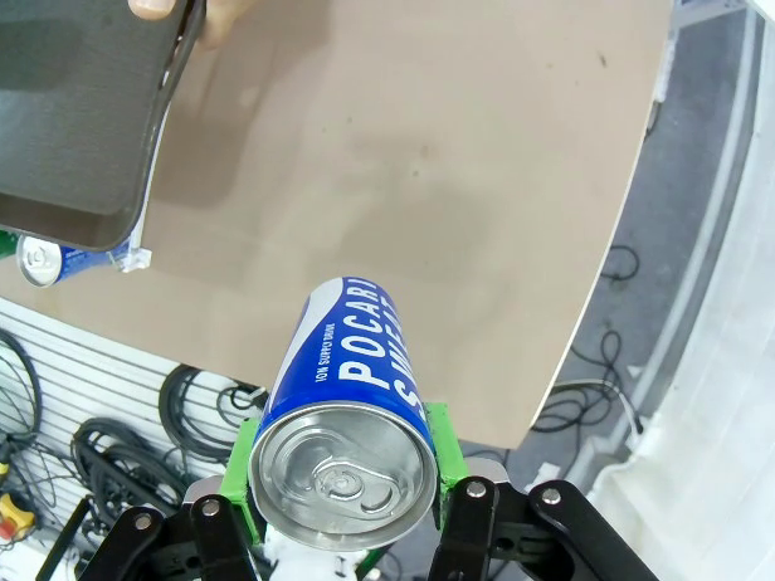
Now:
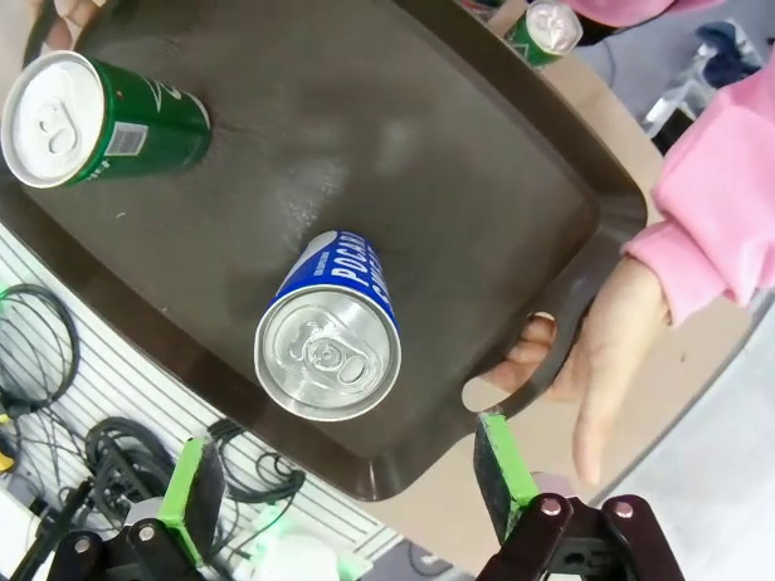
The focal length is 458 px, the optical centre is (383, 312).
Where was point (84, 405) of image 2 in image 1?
[59, 423]
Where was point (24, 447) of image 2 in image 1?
[32, 492]
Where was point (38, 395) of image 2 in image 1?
[21, 433]
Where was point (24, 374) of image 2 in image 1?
[4, 418]
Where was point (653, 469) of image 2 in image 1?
[720, 297]
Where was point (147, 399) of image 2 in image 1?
[102, 388]
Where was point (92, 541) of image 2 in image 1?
on the gripper
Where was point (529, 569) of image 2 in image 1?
on the gripper
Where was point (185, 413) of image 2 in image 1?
[137, 386]
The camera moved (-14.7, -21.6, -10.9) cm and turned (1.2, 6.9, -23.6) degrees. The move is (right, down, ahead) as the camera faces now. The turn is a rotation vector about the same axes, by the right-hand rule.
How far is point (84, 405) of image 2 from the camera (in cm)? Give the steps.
In image 1: (59, 423)
Lens distortion: too large to triangulate
Depth ≈ 68.0 cm
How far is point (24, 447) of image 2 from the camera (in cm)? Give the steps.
In image 1: (32, 492)
Lens distortion: too large to triangulate
Depth ≈ 68.3 cm
